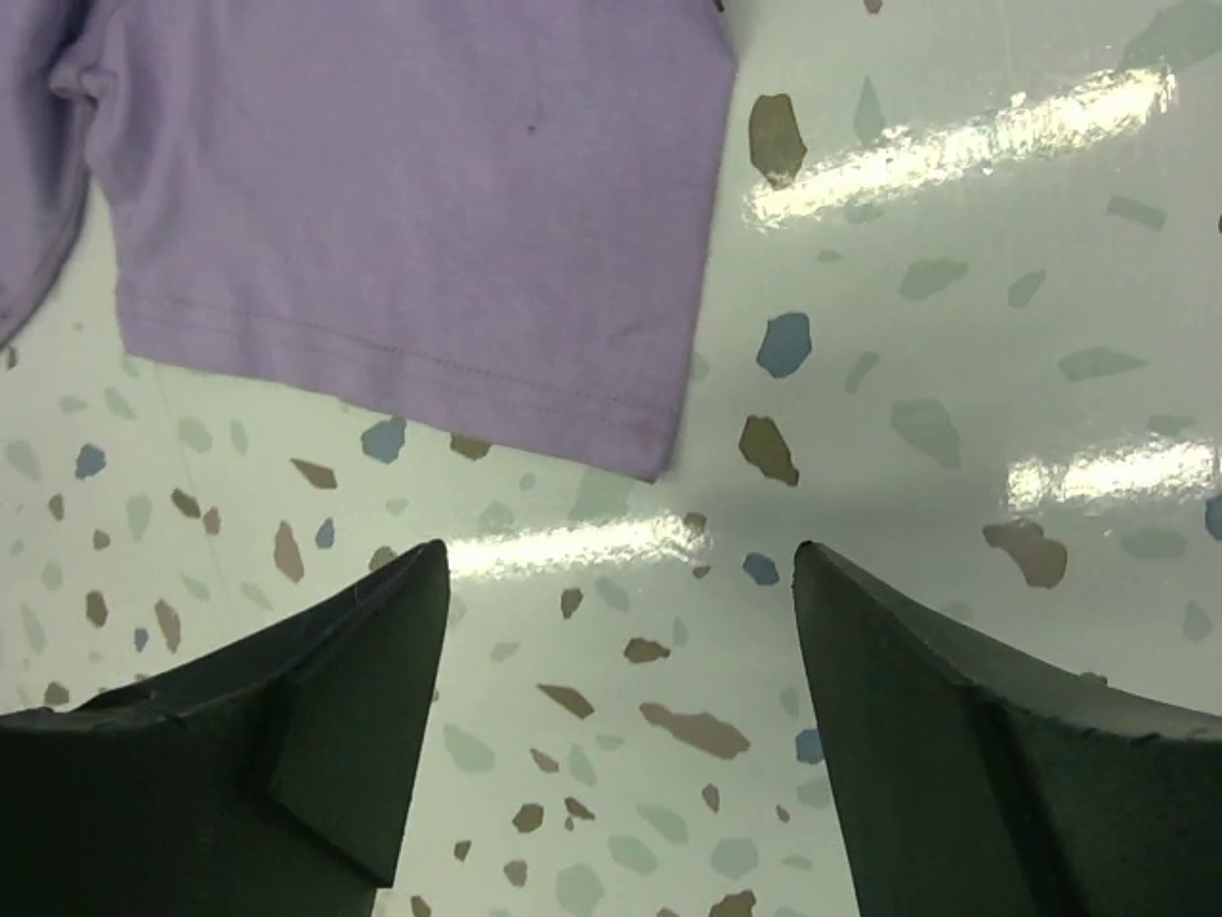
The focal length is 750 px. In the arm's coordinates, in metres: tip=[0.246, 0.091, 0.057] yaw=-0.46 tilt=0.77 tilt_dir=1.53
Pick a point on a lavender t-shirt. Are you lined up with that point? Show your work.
Lavender t-shirt: at (430, 211)
Spot straight below the gripper: (690, 506)
Offset right in the image ≈ -0.073 m
Offset up in the image ≈ 0.077 m
Image right, in the arm's axes = (cos(yaw), sin(yaw)) = (cos(-0.46), sin(-0.46)) = (0.896, -0.444)
Image up, in the arm's axes = (-sin(yaw), cos(yaw)) = (0.444, 0.896)
Move = offset right × image right + offset up × image up = -0.073 × (0.896, -0.444) + 0.077 × (0.444, 0.896) = (-0.031, 0.101) m
Target = tip + move = (0.246, 0.091) + (-0.031, 0.101) = (0.215, 0.192) m
Length of the move = √((-0.031)² + 0.101²) = 0.106 m
Lined up (within 0.02 m)? 0.106 ≥ 0.02, so no
